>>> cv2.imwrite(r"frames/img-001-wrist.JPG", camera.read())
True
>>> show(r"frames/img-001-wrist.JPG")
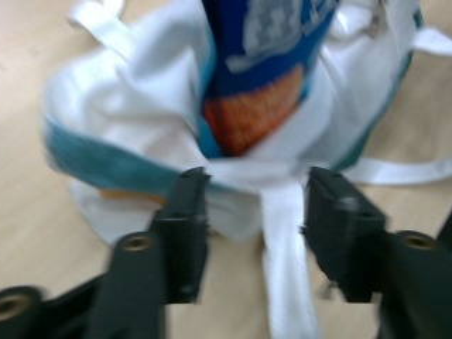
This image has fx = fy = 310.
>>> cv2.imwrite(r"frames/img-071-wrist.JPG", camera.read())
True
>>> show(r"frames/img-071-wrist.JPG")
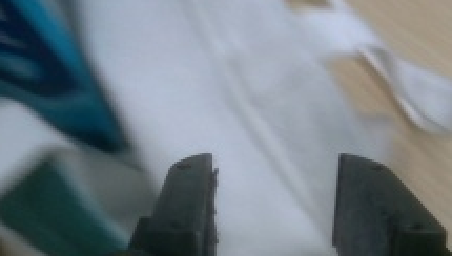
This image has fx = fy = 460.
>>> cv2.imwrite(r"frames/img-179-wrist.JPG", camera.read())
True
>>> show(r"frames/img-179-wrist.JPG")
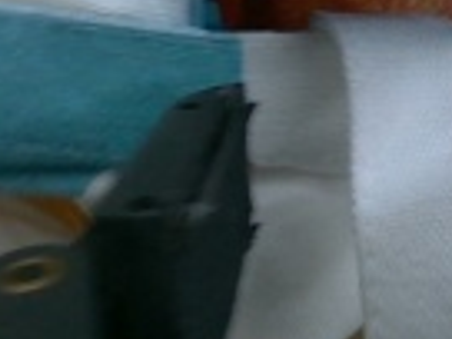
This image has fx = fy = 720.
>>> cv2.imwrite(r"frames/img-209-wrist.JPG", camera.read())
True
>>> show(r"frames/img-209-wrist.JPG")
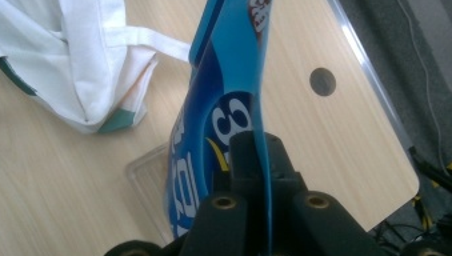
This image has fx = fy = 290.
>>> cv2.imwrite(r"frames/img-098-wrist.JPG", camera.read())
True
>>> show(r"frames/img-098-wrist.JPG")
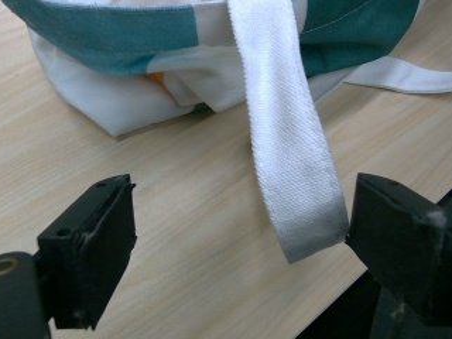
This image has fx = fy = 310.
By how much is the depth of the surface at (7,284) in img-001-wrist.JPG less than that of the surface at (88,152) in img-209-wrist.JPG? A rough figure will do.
165 millimeters

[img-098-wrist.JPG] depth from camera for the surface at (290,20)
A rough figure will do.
108 millimeters

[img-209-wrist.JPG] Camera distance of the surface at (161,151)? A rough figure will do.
403 millimeters

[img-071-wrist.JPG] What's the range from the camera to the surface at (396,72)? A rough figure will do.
313 millimeters

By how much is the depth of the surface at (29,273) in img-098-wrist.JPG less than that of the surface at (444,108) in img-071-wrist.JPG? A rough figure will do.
238 millimeters

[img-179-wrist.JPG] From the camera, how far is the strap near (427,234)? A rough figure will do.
89 millimeters

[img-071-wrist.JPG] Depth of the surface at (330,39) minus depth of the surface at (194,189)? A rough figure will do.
240 millimeters

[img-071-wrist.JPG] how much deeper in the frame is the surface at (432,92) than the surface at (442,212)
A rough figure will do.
49 millimeters

